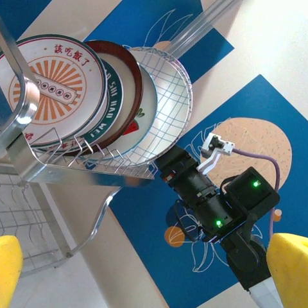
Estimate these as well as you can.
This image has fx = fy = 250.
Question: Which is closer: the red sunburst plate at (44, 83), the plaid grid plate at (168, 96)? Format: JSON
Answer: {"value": "red sunburst plate"}

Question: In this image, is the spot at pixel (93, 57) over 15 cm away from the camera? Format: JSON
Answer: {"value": true}

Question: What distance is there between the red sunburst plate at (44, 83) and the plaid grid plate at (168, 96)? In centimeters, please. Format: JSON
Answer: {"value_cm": 23.4}

